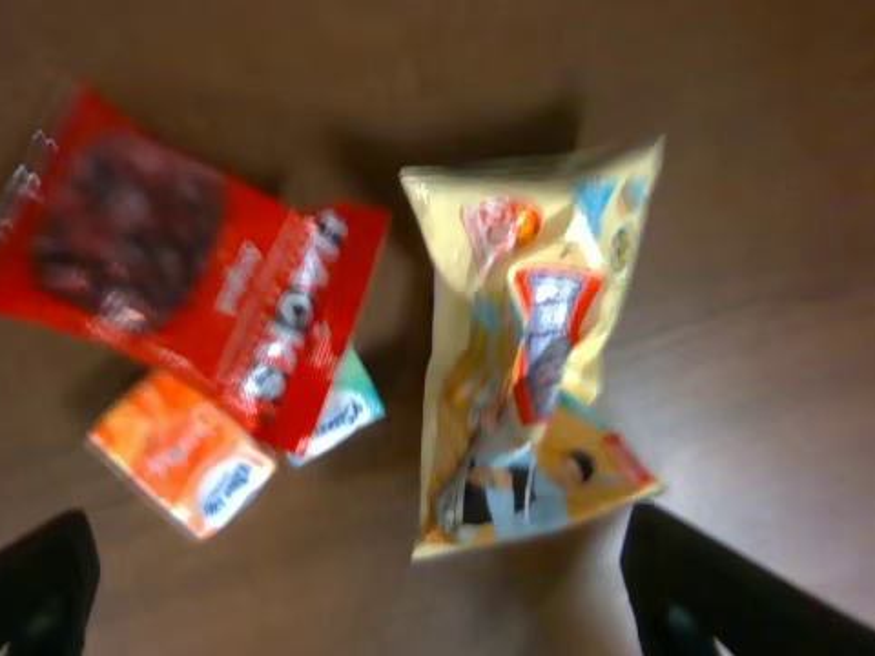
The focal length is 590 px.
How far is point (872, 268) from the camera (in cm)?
37.0
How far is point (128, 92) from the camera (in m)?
0.280
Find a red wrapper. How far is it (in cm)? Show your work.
Position in the image: (141, 254)
Edge pixels: (8, 186), (349, 338)
Size in pixels = √((349 − 8)² + (338 − 186)²) = 373 px
True size ≈ 17.6 cm
Distance = focal length × true size / size in pixels = 590 × 17.6 / 373 = 27.8 cm
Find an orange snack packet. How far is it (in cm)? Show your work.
Position in the image: (166, 436)
Edge pixels: (124, 398), (243, 505)
Size in pixels = √((243 − 124)² + (505 − 398)²) = 160 px
True size ≈ 7.6 cm
Distance = focal length × true size / size in pixels = 590 × 7.6 / 160 = 28.0 cm
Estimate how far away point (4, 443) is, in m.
0.288
